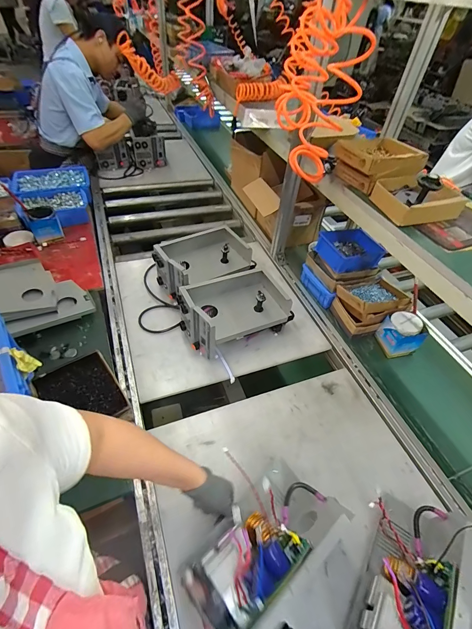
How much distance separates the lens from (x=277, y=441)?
74.3cm

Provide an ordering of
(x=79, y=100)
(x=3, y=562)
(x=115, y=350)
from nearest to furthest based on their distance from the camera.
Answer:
(x=3, y=562) < (x=115, y=350) < (x=79, y=100)

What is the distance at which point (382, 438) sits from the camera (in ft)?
2.522

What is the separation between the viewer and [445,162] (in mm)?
1768

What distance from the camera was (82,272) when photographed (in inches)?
41.34

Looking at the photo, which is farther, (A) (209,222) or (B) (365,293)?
(A) (209,222)

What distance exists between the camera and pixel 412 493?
68.6cm

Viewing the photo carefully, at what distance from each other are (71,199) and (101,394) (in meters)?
0.900

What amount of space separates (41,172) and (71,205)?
0.882ft

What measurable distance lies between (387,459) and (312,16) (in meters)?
1.052

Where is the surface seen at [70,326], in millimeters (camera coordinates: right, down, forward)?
(-483, 35, 887)

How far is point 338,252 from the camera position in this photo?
976mm

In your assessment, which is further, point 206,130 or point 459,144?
point 206,130

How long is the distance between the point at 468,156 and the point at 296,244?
3.967 ft

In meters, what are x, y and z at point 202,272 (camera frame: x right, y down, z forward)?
(-0.117, -0.143, 1.050)

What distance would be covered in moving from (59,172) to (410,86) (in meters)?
1.375

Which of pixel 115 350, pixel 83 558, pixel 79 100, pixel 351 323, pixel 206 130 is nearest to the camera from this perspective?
pixel 83 558

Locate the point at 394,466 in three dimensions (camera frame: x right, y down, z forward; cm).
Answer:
(37.6, 36.3, 72.7)

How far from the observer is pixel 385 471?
2.366ft

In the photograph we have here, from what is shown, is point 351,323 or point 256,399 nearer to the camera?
point 256,399

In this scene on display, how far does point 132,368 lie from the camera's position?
0.842m

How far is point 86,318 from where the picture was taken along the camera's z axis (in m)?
0.901

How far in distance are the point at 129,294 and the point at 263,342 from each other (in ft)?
1.587
